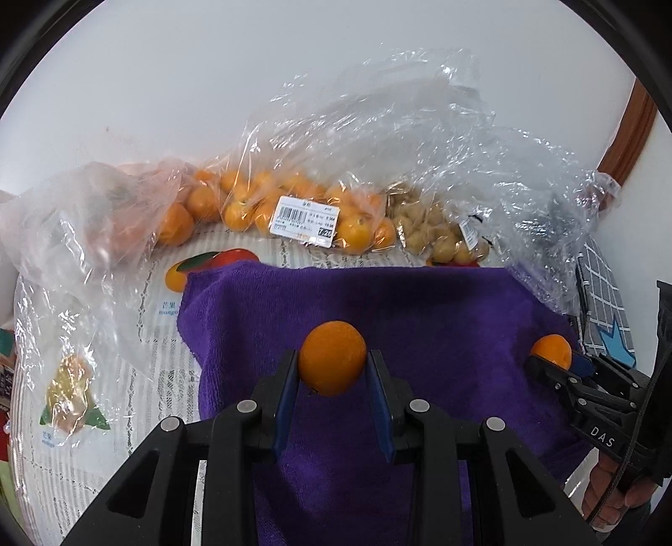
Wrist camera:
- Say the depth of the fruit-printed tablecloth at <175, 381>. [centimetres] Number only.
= 14.2
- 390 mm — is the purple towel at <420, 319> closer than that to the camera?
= yes
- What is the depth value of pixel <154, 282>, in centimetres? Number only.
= 18.0
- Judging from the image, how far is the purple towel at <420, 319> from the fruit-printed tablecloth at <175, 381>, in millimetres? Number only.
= 190
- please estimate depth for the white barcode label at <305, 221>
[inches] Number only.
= 8.8
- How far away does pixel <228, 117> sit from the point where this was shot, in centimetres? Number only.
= 20.9
